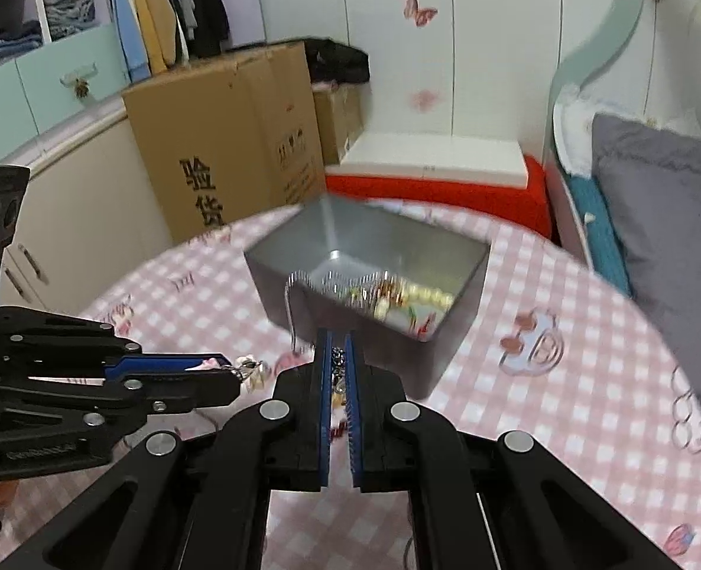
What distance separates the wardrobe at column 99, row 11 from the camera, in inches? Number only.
27.1
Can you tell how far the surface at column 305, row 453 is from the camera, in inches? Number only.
2.8
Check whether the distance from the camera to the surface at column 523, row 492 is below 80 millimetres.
Yes
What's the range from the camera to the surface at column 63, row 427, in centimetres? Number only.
8.3
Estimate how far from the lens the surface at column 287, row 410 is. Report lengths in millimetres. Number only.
80
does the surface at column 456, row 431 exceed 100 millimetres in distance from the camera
No
